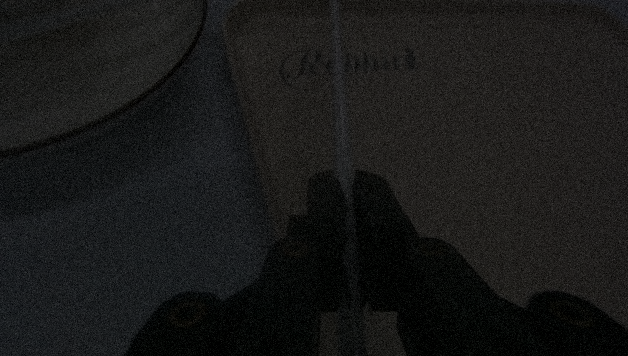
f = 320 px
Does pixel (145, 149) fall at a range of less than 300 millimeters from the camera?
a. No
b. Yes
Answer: b
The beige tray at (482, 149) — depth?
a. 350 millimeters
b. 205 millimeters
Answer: b
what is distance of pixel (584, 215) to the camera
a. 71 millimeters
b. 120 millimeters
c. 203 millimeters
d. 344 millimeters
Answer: c
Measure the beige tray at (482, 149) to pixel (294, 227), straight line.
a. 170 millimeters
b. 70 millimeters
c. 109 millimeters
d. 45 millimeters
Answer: a
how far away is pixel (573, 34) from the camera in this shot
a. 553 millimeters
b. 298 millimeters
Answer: b
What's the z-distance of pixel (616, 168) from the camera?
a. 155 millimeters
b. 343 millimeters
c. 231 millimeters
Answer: c
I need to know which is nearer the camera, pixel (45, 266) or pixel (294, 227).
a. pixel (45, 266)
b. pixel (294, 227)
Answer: b
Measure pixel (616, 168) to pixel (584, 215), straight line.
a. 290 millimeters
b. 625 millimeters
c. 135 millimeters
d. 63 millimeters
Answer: d
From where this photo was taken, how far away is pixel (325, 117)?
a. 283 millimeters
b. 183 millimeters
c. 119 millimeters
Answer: b
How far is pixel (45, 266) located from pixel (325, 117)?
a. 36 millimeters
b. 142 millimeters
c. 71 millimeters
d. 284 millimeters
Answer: b
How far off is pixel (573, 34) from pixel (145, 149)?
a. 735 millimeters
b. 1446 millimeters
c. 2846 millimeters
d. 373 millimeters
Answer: d
